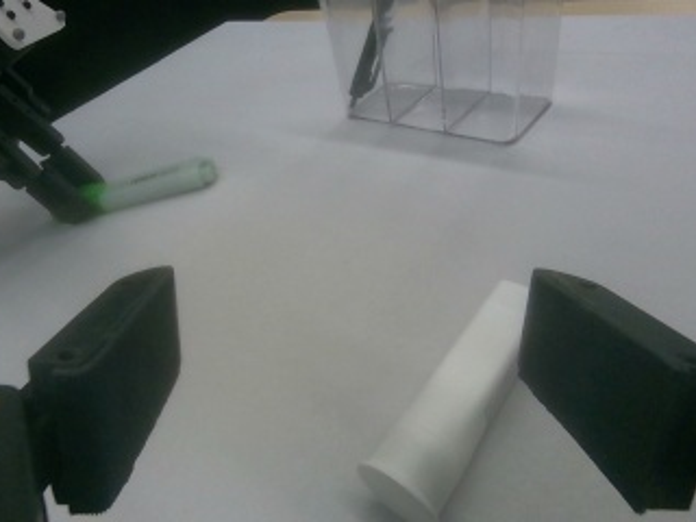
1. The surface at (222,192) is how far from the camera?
Approximately 0.309 metres.
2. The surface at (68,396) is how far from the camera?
Approximately 0.059 metres.
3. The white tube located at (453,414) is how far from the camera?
Approximately 0.146 metres.
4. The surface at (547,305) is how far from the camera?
Approximately 0.092 metres.
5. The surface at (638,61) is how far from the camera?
Approximately 0.327 metres.
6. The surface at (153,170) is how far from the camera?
Approximately 0.320 metres.
